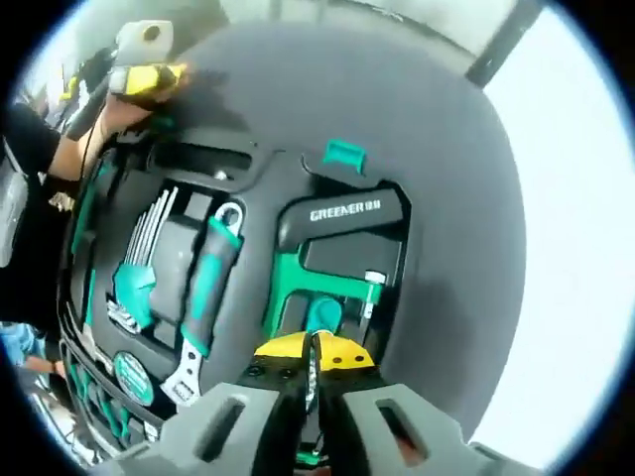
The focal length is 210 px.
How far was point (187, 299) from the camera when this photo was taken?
0.411ft

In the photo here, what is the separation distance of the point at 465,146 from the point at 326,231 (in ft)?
0.835

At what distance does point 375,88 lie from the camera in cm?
22.8

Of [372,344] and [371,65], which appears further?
[371,65]

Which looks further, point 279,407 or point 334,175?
point 334,175

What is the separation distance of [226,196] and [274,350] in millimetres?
112

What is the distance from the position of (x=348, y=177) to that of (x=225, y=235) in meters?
0.101

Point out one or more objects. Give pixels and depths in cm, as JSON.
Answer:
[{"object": "open toolbox", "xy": [255, 248], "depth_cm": 13.8}, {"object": "black-and-green tool marked GREENER", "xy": [342, 213], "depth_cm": 14.7}, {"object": "green-handled adjustable wrench", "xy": [202, 288], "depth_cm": 12.7}]

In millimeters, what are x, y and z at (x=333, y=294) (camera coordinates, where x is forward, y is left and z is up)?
(140, -13, -39)

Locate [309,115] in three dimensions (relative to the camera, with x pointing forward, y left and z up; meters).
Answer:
(0.202, 0.007, 0.133)

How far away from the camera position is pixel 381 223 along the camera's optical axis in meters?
0.150

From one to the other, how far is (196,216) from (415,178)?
0.207m

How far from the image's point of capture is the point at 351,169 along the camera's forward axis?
0.158 meters

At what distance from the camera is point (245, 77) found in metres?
0.216

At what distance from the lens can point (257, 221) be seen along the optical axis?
14.2cm

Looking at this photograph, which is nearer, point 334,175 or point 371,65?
point 334,175

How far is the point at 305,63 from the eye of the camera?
0.232 metres

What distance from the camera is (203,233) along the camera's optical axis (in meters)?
0.137
